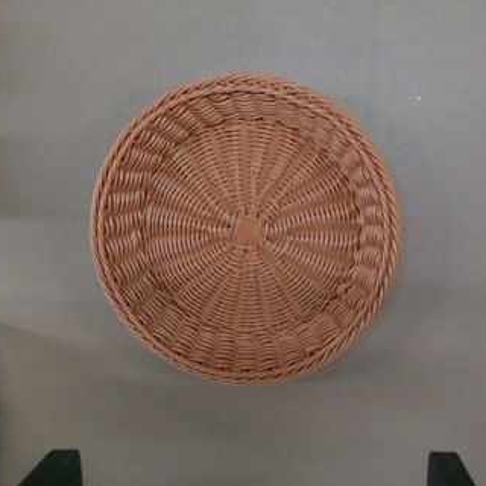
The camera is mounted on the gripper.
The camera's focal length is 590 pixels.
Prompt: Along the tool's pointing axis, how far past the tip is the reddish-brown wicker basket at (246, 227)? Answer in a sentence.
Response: Moving straight along its axis, the tool tip reaches the level of the reddish-brown wicker basket at (246, 227) after 0.441 m.

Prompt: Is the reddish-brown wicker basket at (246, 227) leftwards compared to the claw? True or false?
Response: True.

